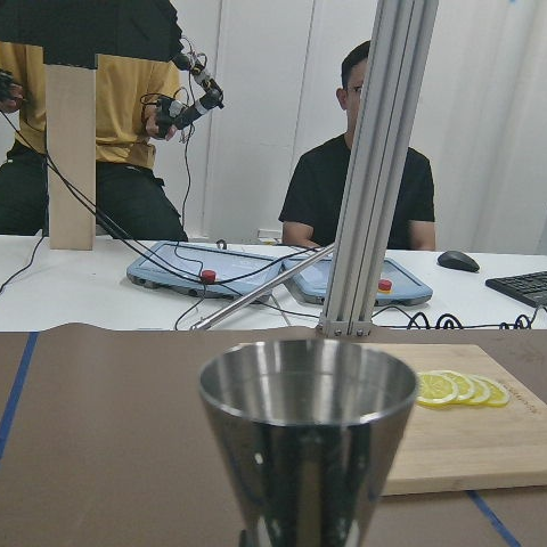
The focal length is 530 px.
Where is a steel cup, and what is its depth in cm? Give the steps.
Pixel: (307, 446)
Edges: (217, 442), (400, 442)
Apparent size = 400 - 217 = 183 px
Real size ≈ 6.7 cm
Distance = focal length × real size / apparent size = 530 × 6.7 / 183 = 19.4 cm
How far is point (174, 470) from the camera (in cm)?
44.9
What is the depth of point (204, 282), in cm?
102.4
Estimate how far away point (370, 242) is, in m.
0.67
